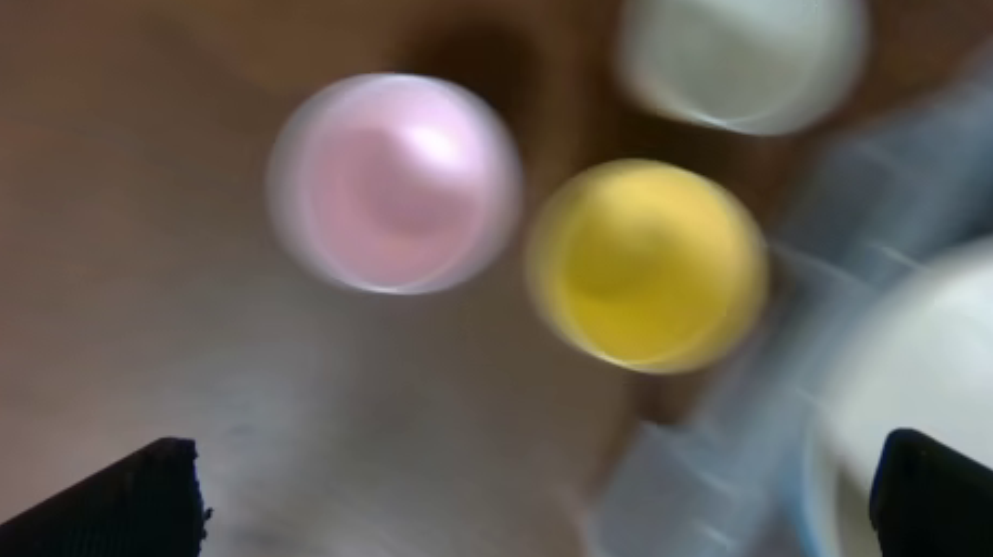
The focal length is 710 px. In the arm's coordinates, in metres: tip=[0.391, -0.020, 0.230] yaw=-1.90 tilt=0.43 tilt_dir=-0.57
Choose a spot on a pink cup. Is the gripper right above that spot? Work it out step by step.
Pink cup: at (395, 159)
Spot straight below the gripper: (467, 271)
Error right in the picture ≈ -0.029 m
Error up in the picture ≈ 0.050 m
Picture right, in the arm's axes = (cos(yaw), sin(yaw)) = (cos(-1.90), sin(-1.90)) = (-0.323, -0.946)
Picture up, in the arm's axes = (-sin(yaw), cos(yaw)) = (0.946, -0.323)
Move = error right × picture right + error up × picture up = -0.029 × (-0.323, -0.946) + 0.050 × (0.946, -0.323) = (0.057, 0.011) m
Goal = tip + move = (0.391, -0.020) + (0.057, 0.011) = (0.448, -0.009) m
Length of the move = √(0.057² + 0.011²) = 0.058 m
Lined up (within 0.02 m)? 0.058 ≥ 0.02, so no
